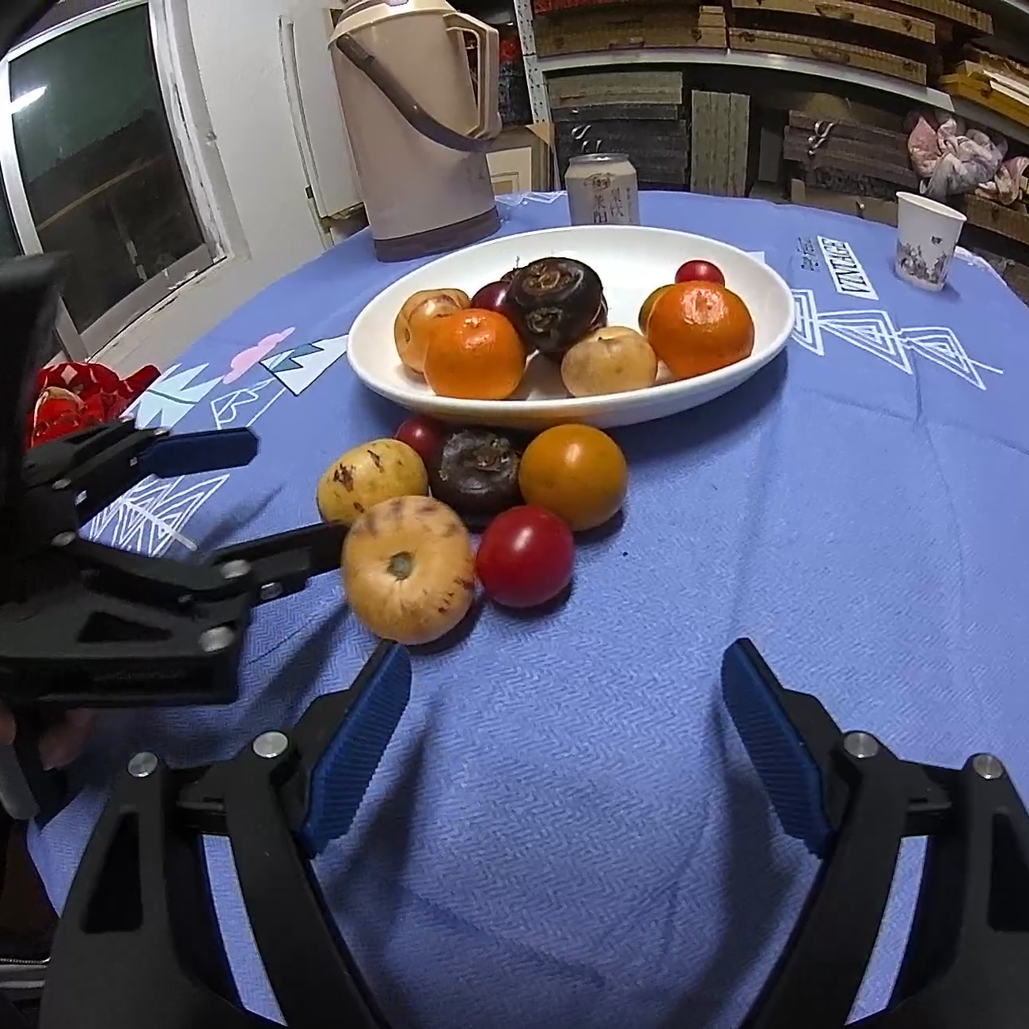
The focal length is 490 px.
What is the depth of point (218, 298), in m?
1.033
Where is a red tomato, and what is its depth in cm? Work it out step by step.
Location: (525, 559)
Edges: (525, 506), (525, 607)
Apparent span = 607 - 506 = 101 px
Physical span ~ 3.2 cm
Depth = focal length * physical span / apparent span = 490 * 3.2 / 101 = 15.5 cm
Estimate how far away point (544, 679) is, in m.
0.143
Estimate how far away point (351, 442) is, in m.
0.237
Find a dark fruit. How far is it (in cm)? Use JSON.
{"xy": [556, 301], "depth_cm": 19.2}
